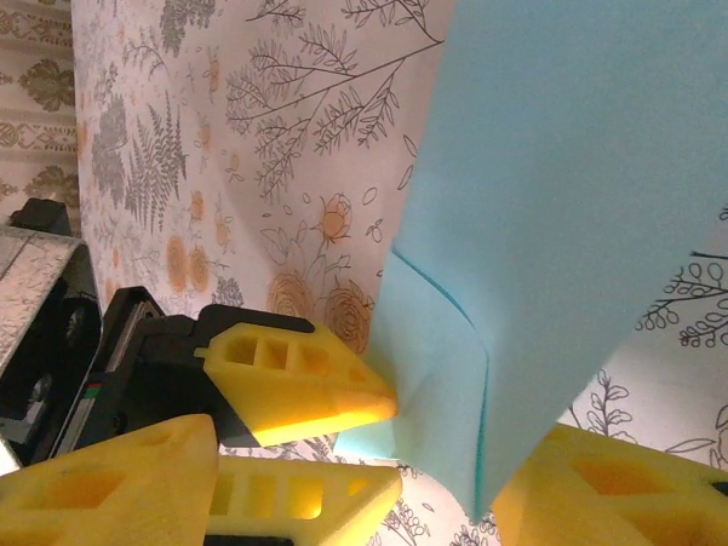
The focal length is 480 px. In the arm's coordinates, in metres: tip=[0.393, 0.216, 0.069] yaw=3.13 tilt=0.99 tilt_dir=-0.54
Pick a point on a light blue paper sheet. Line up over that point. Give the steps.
Light blue paper sheet: at (571, 177)
Going straight down, the gripper lands at: (481, 393)
Offset right in the picture ≈ 0.022 m
Offset up in the picture ≈ 0.051 m
Picture right, in the arm's axes = (cos(yaw), sin(yaw)) = (cos(3.13), sin(3.13)) = (-1.000, 0.012)
Picture up, in the arm's axes = (-sin(yaw), cos(yaw)) = (-0.012, -1.000)
Move = offset right · picture right + offset up · picture up = 0.022 · (-1.000, 0.012) + 0.051 · (-0.012, -1.000) = (-0.023, -0.051) m
New position = tip + move = (0.393, 0.216) + (-0.023, -0.051) = (0.370, 0.165) m
Distance to move = √((-0.023)² + (-0.051)²) = 0.056 m
Already lined up (within 0.02 m)? 0.056 ≥ 0.02, so no
